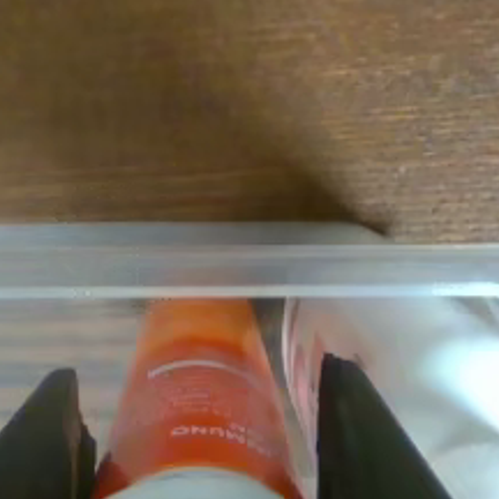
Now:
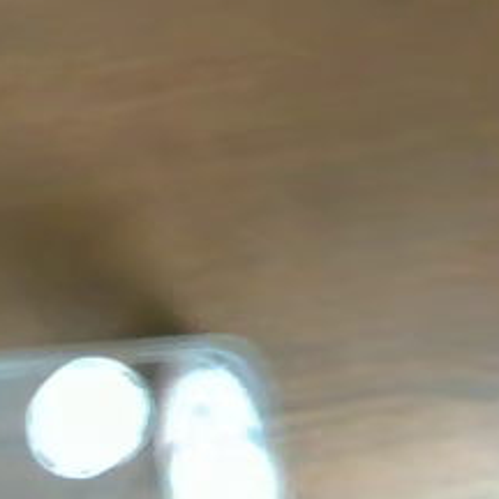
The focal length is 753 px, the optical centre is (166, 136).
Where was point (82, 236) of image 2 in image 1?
[159, 23]
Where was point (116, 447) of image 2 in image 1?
out of view
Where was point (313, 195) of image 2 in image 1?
out of view
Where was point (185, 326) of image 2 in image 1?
[344, 204]
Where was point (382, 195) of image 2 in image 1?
out of view
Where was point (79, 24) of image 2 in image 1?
out of view
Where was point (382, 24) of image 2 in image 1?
out of view
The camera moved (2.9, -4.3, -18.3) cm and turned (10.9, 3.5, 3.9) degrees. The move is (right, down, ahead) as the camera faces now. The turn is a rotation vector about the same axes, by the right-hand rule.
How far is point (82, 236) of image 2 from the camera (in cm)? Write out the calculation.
Match in image 1: (159, 23)
Lens distortion: small
With the camera's turn undone = (159, 23) rotated by (-10.9, -3.5, -3.9) degrees = (110, 169)
Parallax in y = 169 − 236 = -67 px
Pixels from centre = 169 − 136 = 33 px
Depth = (focal length × move down − pixels from centre × move ahead) / parallax = (753 × (-4.3) − 33 × (-18.3)) / (-67) = (-3237.9 − (-603.9)) / (-67) = -2634 / (-67) = 39.3 cm
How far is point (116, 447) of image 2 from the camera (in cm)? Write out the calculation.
Match in image 1: out of view, so can't triangulate
Estimated depth ≈ 24.1 cm
